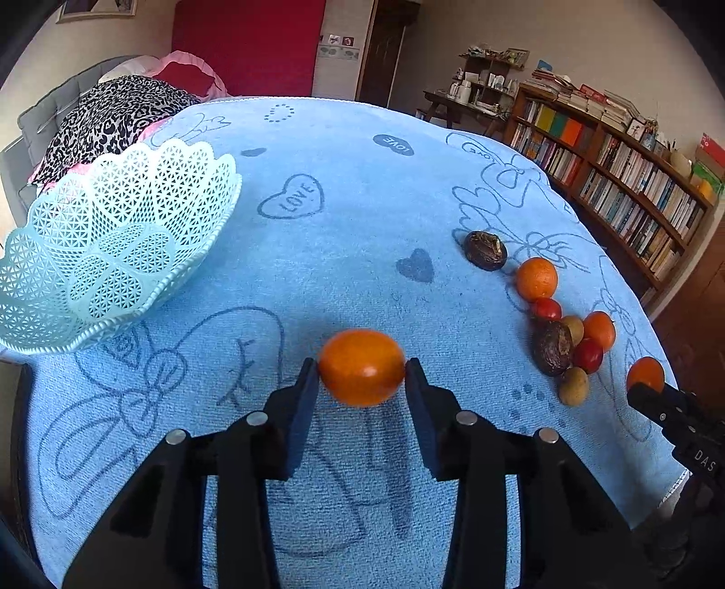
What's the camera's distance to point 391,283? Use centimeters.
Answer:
19.1 centimeters from the camera.
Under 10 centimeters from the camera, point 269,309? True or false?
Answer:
False
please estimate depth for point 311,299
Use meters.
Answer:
Estimated at 0.171 meters.
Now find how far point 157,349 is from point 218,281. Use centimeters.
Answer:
Somewhere around 6.1 centimeters.
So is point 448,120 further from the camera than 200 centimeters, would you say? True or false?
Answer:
True
